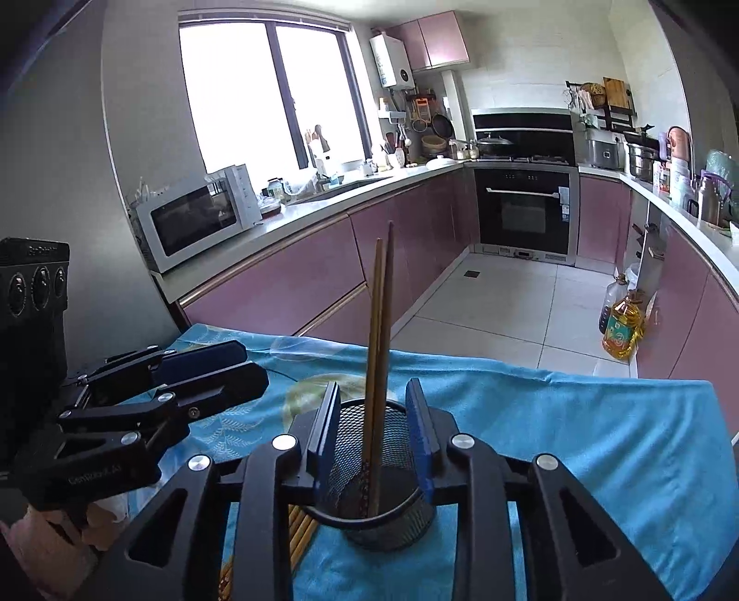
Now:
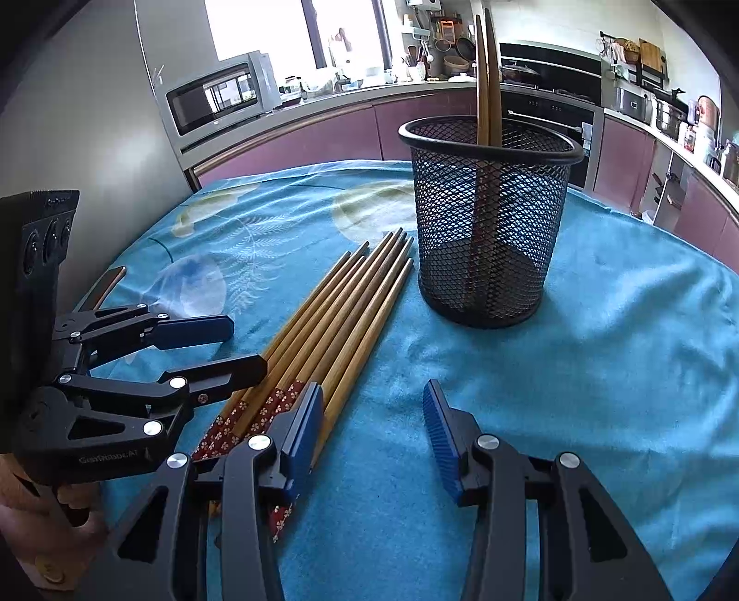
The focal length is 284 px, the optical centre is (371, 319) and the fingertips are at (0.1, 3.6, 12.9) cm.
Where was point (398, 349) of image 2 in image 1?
[315, 562]
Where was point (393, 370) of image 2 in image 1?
[311, 573]
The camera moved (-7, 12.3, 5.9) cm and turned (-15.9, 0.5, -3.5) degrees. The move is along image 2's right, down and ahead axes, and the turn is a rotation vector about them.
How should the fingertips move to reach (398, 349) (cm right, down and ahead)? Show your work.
Same point in image 1: (315, 562)
Lens distortion: too large to triangulate
Depth ~ 15.0 cm
Right of the camera = (x - centre x) * depth / focal length = (398 - 371) * 15.0 / 284 = 1.4 cm
Down from the camera = (y - centre y) * depth / focal length = (349 - 319) * 15.0 / 284 = 1.6 cm
Offset = (right, down, depth) - fingertips = (1.4, 1.6, 15.0) - (0.1, 3.6, 12.9) = (1.3, -2.0, 2.1) cm
If I closed now, would that point be between the fingertips? no
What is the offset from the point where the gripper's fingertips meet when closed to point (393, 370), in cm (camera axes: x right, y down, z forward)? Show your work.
Same point in image 1: (311, 573)
Lens distortion: too large to triangulate
Depth ~ 14.2 cm
Right of the camera = (x - centre x) * depth / focal length = (393 - 371) * 14.2 / 284 = 1.1 cm
Down from the camera = (y - centre y) * depth / focal length = (370 - 319) * 14.2 / 284 = 2.5 cm
Offset = (right, down, depth) - fingertips = (1.1, 2.5, 14.2) - (0.1, 3.6, 12.9) = (1.0, -1.1, 1.3) cm
If I closed now, would that point be between the fingertips? no
